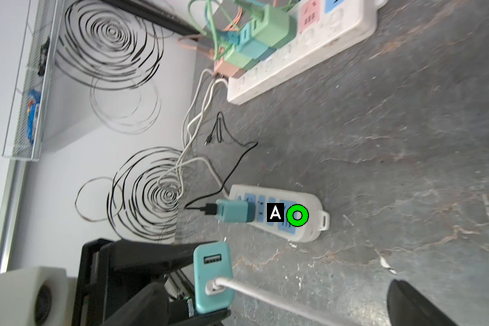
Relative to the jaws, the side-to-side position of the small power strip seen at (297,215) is 2.6 centimetres right.
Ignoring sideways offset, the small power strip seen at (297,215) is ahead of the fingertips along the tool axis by 14.7 centimetres.
